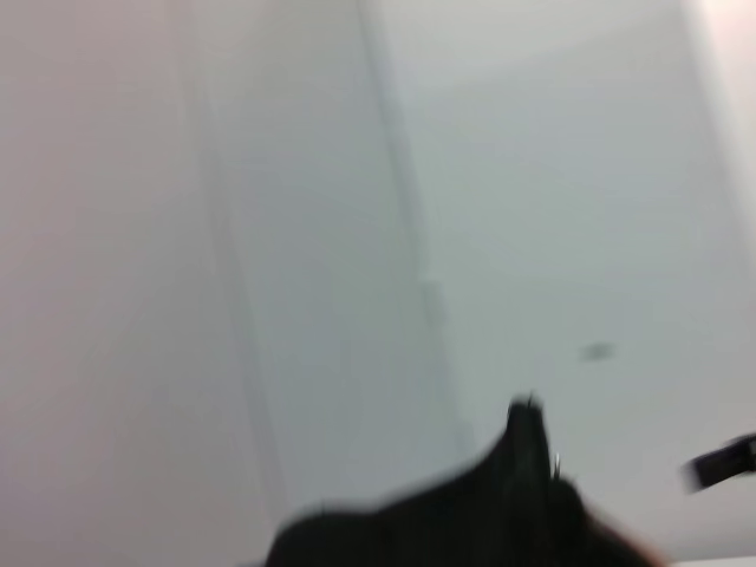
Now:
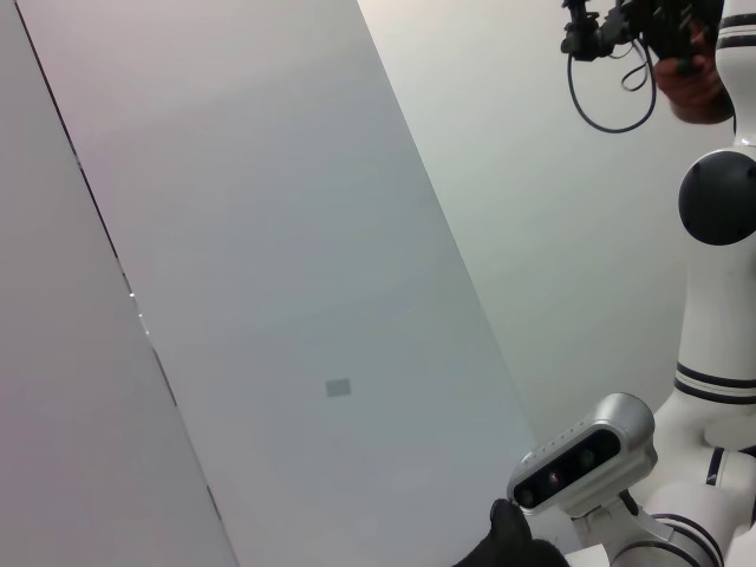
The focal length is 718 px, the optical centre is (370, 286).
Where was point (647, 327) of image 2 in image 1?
out of view
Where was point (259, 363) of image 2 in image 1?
[504, 324]
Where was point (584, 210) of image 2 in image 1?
out of view
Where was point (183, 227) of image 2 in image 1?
[448, 196]
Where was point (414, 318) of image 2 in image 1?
[662, 299]
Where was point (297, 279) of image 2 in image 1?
[547, 251]
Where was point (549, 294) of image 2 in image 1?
out of view
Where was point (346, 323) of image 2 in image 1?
[592, 296]
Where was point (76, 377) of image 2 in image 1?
[353, 316]
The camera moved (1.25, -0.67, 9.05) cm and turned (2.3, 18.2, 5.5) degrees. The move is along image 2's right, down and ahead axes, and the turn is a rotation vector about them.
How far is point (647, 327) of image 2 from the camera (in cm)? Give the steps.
Match in image 1: out of view, so can't triangulate
Estimated depth: about 123.5 cm
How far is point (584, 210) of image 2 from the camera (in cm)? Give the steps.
Match in image 1: out of view, so can't triangulate
Estimated depth: about 122.2 cm
